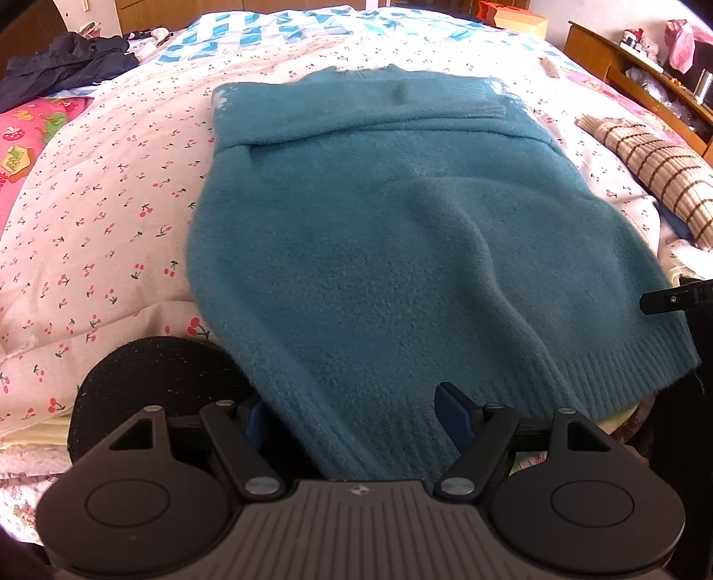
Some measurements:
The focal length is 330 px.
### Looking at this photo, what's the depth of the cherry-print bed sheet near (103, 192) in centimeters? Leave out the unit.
26.5

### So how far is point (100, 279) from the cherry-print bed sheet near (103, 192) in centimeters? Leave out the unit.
13.6

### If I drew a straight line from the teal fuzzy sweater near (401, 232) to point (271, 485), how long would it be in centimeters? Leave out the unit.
19.1

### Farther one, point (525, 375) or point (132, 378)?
point (525, 375)

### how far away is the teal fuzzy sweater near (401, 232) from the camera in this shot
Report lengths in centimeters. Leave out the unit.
22.3

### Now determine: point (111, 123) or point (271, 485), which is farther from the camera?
point (111, 123)

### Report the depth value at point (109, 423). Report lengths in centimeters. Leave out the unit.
11.9

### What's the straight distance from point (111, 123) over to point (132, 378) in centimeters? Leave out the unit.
46.5

